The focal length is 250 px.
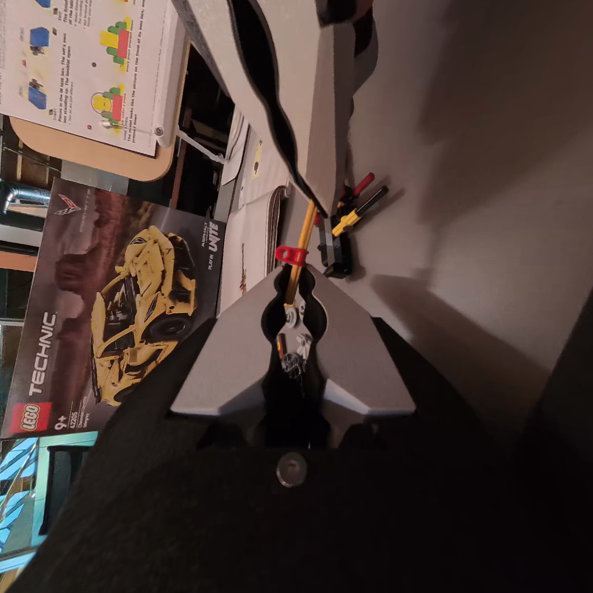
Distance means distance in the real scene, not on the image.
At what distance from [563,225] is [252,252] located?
0.891 ft

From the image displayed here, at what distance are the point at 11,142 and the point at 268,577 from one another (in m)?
6.092

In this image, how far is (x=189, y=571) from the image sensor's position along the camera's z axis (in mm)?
38

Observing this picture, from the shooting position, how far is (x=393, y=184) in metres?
0.146

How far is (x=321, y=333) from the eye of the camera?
0.093 metres

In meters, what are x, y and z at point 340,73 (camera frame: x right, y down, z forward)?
(0.014, -0.072, 0.080)

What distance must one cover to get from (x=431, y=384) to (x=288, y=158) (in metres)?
0.105

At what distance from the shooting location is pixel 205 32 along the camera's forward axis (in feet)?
0.330

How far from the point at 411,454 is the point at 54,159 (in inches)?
224.91

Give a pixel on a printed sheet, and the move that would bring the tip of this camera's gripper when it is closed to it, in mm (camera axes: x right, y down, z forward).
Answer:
[80,64], offset (-323, -332, 219)

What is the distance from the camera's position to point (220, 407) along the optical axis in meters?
0.064

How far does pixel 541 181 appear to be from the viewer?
88mm

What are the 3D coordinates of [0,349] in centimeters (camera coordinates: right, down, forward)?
(-409.4, 73.3, 344.1)

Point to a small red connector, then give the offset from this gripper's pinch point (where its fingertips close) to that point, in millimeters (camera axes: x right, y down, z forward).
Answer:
[290, 255], offset (-3, -6, -32)

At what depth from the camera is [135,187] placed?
5.452 feet

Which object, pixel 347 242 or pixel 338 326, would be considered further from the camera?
pixel 347 242

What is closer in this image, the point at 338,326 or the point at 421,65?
the point at 338,326

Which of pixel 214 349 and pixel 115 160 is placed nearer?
pixel 214 349

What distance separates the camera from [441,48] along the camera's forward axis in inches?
5.15
